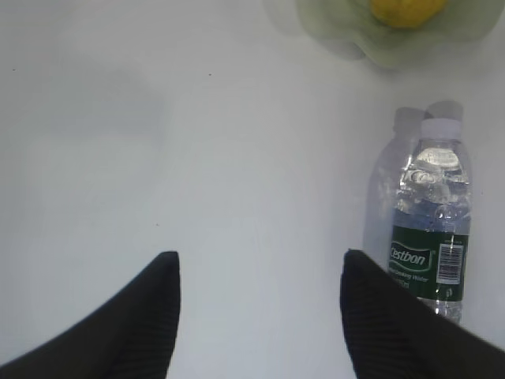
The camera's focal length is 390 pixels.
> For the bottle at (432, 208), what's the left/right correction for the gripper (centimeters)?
Roughly 14.1 cm to the right for the bottle at (432, 208).
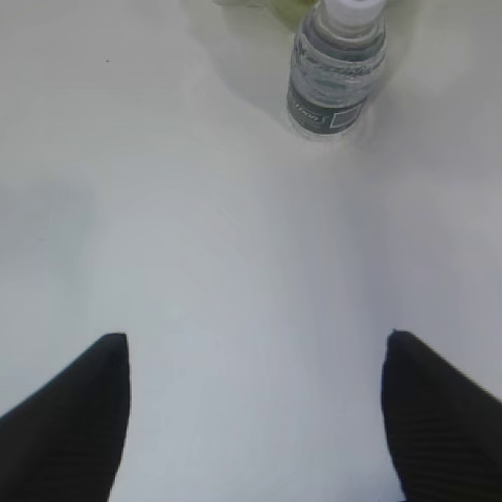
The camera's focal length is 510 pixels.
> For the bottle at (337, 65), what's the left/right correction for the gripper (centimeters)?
Roughly 5.0 cm to the right for the bottle at (337, 65).
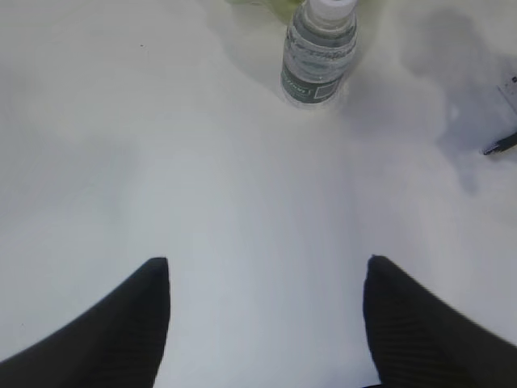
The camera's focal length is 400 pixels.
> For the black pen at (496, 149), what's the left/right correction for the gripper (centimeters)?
Roughly 24.0 cm to the right for the black pen at (496, 149).
